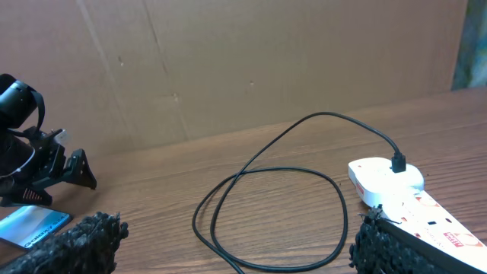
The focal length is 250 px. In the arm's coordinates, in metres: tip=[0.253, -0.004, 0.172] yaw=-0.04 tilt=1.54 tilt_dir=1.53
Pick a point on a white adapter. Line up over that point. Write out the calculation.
White adapter: pixel (379, 183)
Going straight down, the gripper lands: below the image
Offset right in the image: about 0.138 m
Offset up in the image: about 0.168 m
Image right, in the arm's axes = (cos(yaw), sin(yaw)) = (cos(-0.04), sin(-0.04)) = (0.999, -0.040)
Image up, in the arm's axes = (-sin(yaw), cos(yaw)) = (0.040, 0.999)
Move = offset right * image right + offset up * image up = 0.138 * (0.999, -0.040) + 0.168 * (0.040, 0.999) = (0.145, 0.162) m
Goal = tip + move = (0.253, -0.004) + (0.145, 0.162) = (0.398, 0.158) m
Length of the move = sqrt(0.145^2 + 0.162^2) = 0.217 m
Lined up before moving (within 0.02 m)? 0.217 >= 0.02, so no
